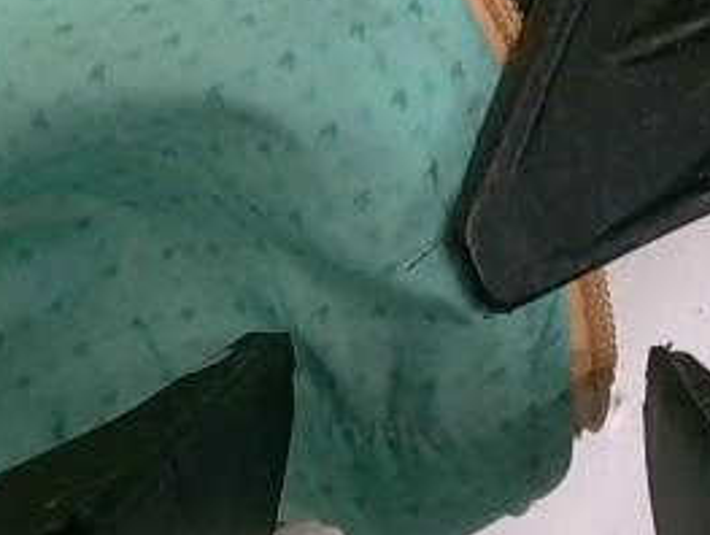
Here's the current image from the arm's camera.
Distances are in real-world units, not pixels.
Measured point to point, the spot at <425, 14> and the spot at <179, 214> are 48 mm apart.
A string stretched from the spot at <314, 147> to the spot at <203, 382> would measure 31 mm.
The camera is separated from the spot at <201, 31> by 140 mm.
